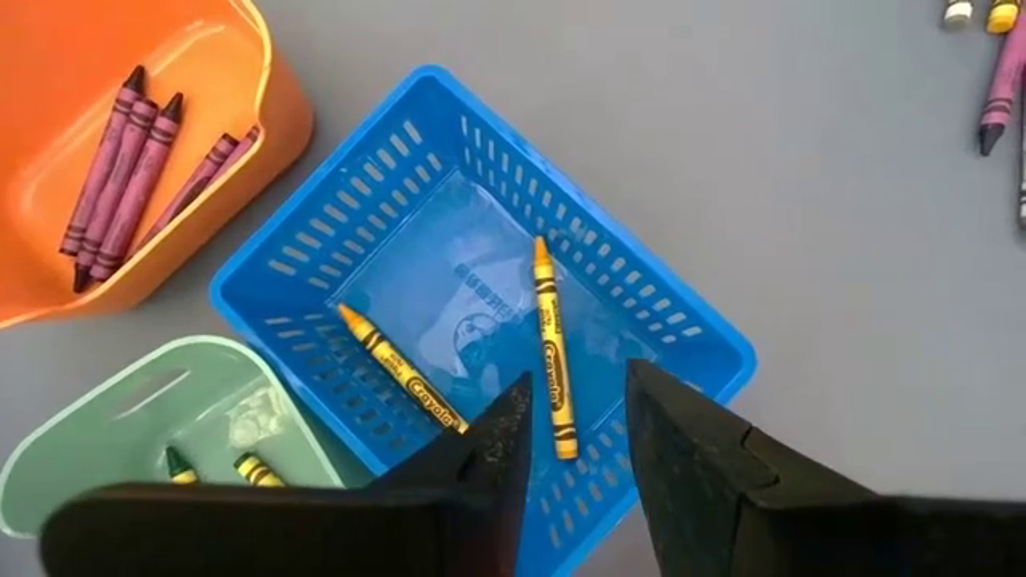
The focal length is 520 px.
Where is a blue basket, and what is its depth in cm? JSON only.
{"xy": [396, 238], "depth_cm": 22.8}
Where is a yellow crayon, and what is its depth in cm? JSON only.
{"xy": [550, 322], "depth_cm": 21.5}
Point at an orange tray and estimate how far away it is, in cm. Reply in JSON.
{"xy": [197, 40], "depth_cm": 23.7}
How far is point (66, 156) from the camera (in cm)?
23.6
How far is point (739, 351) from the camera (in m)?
0.163
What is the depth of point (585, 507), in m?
0.176
